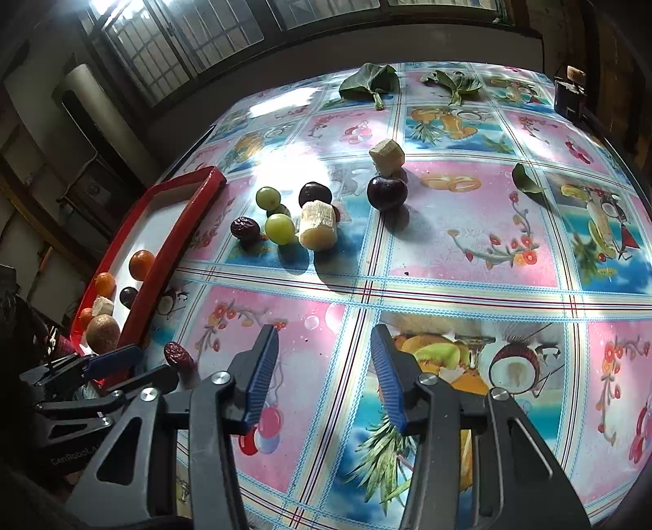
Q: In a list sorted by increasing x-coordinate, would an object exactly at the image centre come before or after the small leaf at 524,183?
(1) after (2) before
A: (2) before
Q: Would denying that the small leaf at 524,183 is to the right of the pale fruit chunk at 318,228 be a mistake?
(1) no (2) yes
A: (2) yes
